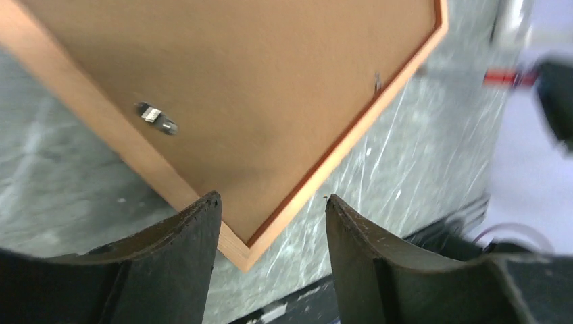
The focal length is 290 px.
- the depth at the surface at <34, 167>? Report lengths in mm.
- 129 millimeters
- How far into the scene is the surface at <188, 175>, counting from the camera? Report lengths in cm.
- 17.2 centimeters
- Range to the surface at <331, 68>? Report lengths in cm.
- 22.4 centimeters
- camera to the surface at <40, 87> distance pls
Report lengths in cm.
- 12.4 centimeters
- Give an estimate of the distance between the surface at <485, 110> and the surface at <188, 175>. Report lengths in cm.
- 57.7 centimeters
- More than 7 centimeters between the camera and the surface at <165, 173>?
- Yes
